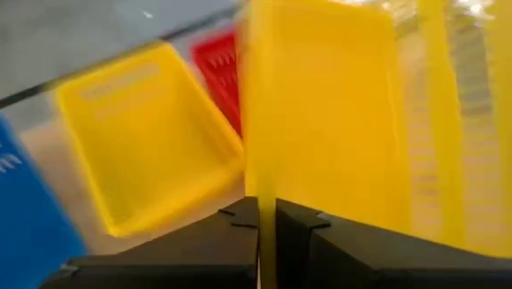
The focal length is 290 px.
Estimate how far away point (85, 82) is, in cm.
25.4
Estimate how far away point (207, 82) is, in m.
0.27
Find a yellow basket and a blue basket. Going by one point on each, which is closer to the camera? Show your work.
Yellow basket: pixel (156, 141), depth ~ 28.4 cm
Blue basket: pixel (13, 238), depth ~ 23.6 cm
Depths: 23.6 < 28.4
Answer: blue basket
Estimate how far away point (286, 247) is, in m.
0.07
